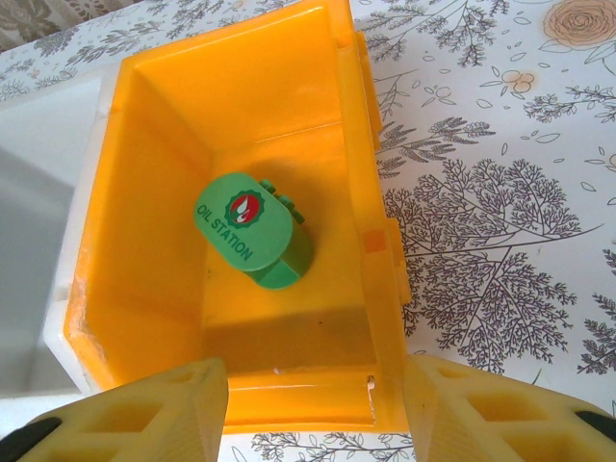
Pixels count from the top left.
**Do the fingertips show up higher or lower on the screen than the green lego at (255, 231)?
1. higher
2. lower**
2

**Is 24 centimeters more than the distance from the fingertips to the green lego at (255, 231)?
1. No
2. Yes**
2

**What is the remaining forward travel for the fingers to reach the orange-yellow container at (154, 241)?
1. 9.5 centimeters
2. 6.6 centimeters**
1

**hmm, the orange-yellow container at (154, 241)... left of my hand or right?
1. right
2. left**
2

